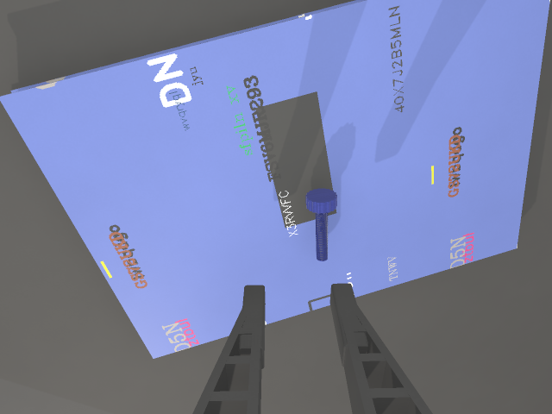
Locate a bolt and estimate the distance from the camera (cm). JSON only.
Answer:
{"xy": [321, 206], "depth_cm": 17.0}

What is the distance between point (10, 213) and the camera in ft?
0.564

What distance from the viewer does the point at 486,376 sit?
12.05 inches

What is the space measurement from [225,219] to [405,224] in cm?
9.5

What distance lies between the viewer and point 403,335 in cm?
26.3

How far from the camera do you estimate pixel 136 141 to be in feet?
0.509

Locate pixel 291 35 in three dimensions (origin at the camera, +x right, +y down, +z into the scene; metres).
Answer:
(0.006, -0.066, 0.147)

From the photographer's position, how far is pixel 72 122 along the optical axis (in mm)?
147

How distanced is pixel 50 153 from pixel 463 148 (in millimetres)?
184

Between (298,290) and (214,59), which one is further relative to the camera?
(298,290)

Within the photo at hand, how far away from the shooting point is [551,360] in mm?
313

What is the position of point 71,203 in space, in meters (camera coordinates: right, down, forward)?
(-0.087, -0.002, 0.162)

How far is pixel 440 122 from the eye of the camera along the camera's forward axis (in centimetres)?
17.6

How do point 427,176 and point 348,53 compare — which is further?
point 427,176

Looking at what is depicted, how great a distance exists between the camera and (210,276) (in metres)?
0.194

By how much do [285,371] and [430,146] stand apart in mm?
174

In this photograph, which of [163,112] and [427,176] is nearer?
[163,112]

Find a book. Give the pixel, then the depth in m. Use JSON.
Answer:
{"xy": [283, 126], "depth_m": 0.163}

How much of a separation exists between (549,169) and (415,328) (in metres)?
0.129
